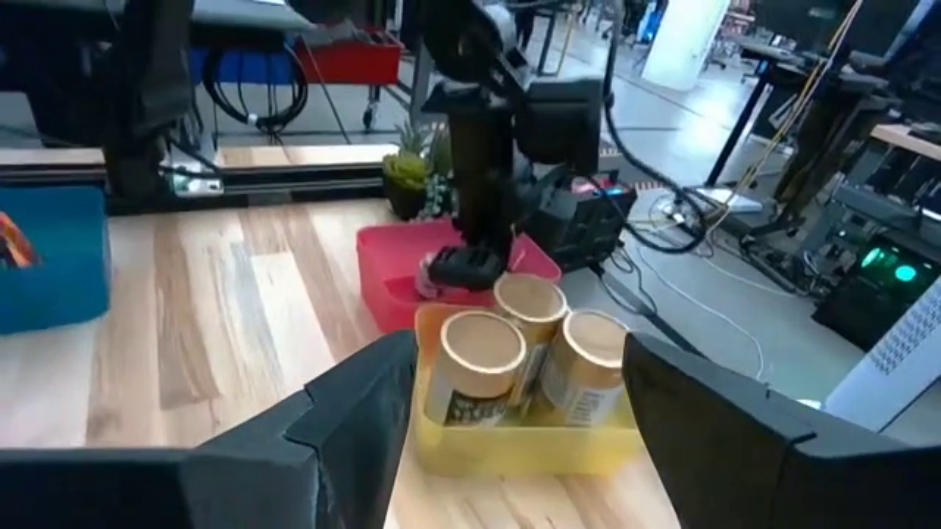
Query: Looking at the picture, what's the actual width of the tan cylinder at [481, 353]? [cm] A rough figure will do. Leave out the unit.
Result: 5
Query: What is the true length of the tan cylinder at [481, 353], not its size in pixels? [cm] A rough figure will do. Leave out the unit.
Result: 8
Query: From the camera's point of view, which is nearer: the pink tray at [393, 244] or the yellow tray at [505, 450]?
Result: yellow tray
